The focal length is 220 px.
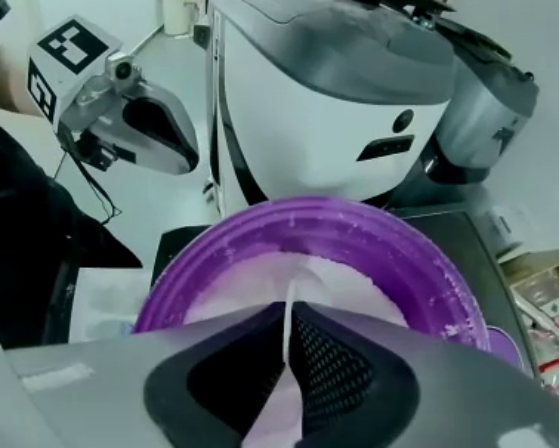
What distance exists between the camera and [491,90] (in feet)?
1.473

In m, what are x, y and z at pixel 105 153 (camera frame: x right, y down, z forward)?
(-0.196, -0.073, 0.209)

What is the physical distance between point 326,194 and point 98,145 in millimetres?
408

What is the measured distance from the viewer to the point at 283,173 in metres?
0.425

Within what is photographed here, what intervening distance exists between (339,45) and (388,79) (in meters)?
0.095

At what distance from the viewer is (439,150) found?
2.226 ft

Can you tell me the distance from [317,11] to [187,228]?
1.155 ft

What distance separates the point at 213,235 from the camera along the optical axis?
10.4cm

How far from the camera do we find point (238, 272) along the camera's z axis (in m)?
0.142

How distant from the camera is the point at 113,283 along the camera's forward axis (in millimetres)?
272

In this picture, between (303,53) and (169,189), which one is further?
(169,189)

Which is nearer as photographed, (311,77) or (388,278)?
(388,278)

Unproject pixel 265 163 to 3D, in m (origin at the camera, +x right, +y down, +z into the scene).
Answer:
(-0.029, -0.120, 0.432)

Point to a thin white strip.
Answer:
[287,326]

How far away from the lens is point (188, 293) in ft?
0.422

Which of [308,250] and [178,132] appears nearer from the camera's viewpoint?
[308,250]

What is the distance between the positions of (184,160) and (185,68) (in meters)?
2.558

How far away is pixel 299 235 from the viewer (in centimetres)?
14.2
